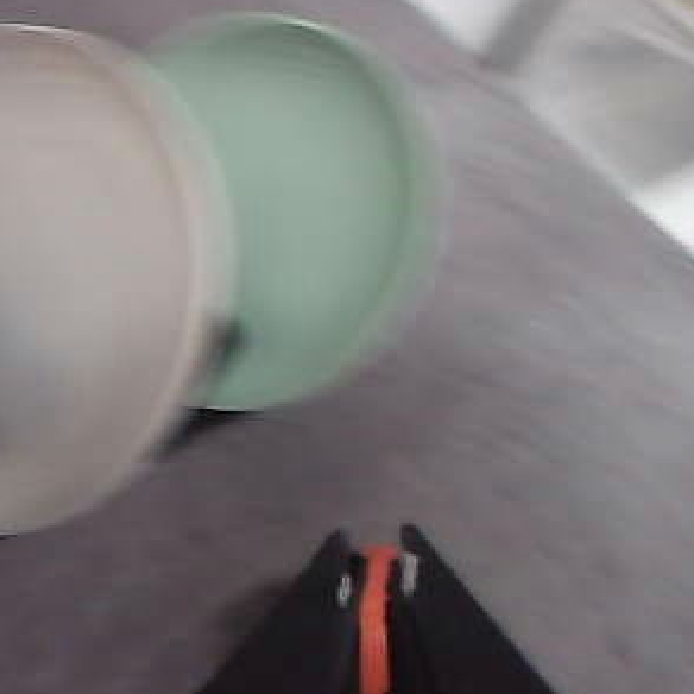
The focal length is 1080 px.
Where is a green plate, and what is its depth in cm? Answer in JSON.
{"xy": [305, 120], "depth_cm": 56.8}
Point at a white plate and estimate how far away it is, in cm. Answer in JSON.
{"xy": [41, 181], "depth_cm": 46.3}
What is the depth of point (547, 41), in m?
1.81
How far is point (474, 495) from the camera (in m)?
0.64
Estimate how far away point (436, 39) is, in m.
1.11
